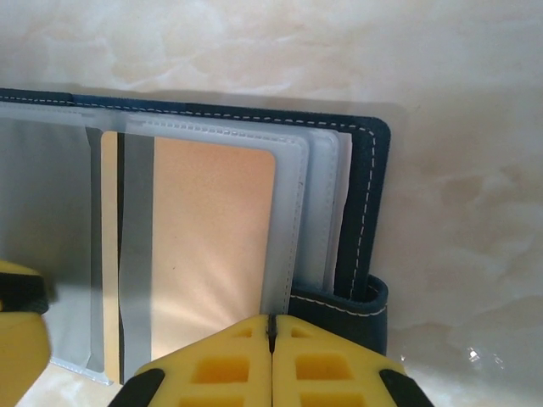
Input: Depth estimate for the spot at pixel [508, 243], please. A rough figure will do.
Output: 8 cm
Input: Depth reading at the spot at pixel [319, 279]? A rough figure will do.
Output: 9 cm
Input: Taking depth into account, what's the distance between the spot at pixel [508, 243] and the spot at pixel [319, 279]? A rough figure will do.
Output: 5 cm
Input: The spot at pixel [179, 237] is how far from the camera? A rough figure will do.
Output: 10 cm
